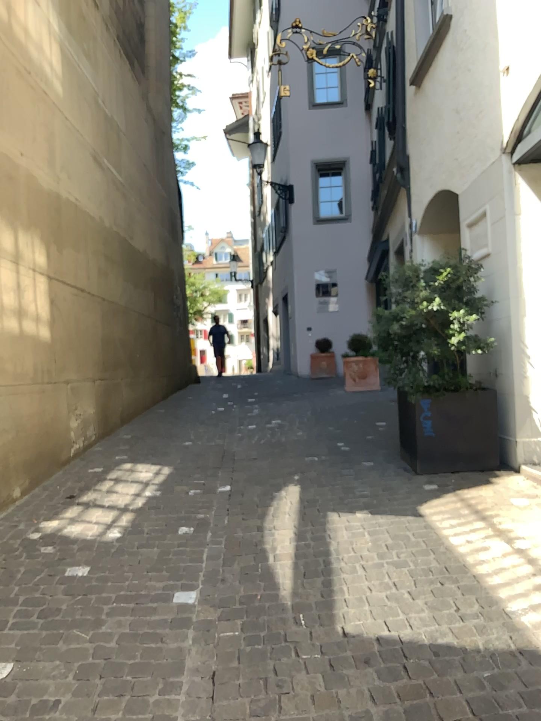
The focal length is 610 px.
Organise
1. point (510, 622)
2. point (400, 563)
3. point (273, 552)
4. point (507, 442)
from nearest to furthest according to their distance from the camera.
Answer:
1. point (510, 622)
2. point (400, 563)
3. point (273, 552)
4. point (507, 442)

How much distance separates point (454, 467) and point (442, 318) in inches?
43.9

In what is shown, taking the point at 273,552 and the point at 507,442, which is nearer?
the point at 273,552

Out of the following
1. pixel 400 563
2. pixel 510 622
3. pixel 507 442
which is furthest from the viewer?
pixel 507 442

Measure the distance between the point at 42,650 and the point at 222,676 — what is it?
746mm

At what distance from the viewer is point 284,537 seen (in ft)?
11.3

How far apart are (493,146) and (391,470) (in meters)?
2.64

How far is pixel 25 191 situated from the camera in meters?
4.66

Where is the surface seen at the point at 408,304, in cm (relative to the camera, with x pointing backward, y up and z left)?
(-467, 42, -106)

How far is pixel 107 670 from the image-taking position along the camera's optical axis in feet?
7.41

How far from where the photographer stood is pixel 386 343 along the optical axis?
482 centimetres

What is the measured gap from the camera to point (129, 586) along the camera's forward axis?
2934 millimetres

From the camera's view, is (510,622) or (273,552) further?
(273,552)

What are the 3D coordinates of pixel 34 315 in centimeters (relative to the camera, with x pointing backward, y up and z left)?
(-467, 33, 183)

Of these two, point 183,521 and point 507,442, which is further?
point 507,442

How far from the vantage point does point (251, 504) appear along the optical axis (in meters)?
4.08

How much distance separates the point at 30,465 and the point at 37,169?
2379mm

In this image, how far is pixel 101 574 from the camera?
306cm

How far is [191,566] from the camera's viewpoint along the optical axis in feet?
10.3

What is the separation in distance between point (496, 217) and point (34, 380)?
3.76 m

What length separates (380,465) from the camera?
15.5 feet

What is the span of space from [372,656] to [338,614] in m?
0.33

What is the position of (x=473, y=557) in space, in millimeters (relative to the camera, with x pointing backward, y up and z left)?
(-2994, -986, -997)
